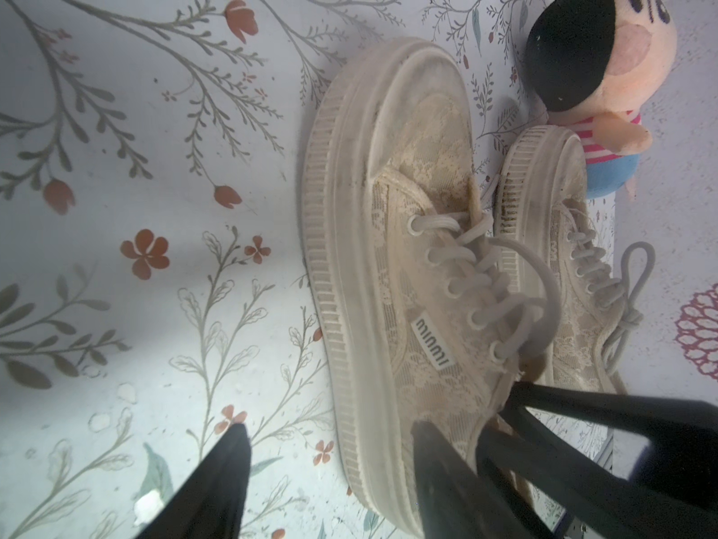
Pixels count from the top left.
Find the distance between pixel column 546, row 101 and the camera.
0.293 m
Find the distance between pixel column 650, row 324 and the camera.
0.577 m
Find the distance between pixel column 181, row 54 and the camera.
0.111 m
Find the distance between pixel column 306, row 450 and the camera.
0.155 m
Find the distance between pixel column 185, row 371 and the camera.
0.117 m
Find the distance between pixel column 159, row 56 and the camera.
0.106 m
